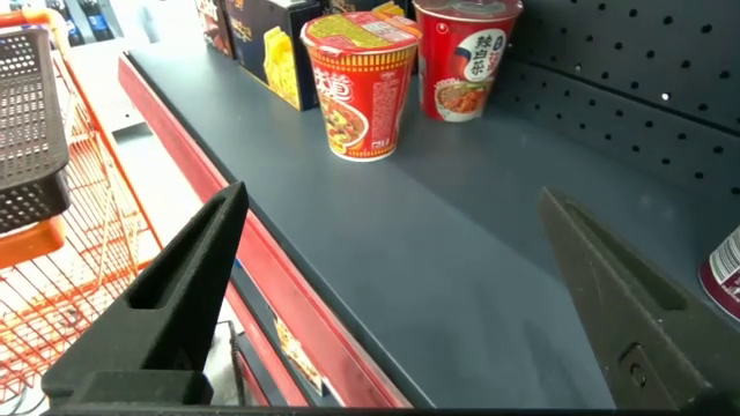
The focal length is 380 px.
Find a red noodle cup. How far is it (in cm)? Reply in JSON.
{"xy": [361, 42], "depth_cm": 31.0}
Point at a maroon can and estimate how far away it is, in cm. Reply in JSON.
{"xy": [720, 267], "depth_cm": 25.2}
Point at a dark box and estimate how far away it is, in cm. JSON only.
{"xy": [266, 22], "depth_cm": 41.2}
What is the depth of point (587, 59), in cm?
35.4
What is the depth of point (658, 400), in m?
0.072
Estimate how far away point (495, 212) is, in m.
0.315
